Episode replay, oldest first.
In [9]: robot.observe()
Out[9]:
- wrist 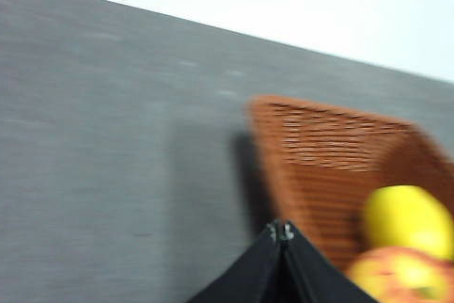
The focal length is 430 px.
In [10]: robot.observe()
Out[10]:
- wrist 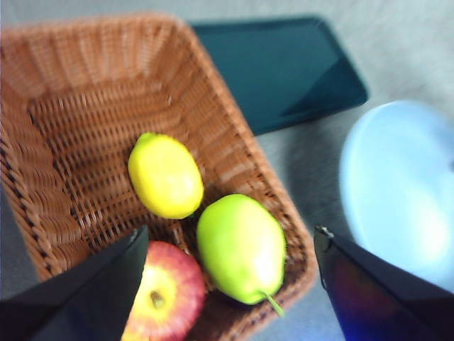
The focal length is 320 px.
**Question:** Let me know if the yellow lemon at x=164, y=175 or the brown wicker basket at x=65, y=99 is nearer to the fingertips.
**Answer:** the yellow lemon

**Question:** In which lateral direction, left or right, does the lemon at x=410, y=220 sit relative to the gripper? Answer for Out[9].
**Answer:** right

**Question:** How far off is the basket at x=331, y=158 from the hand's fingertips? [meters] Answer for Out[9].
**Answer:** 0.30 meters

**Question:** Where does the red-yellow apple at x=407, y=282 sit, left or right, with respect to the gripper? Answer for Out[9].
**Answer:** right

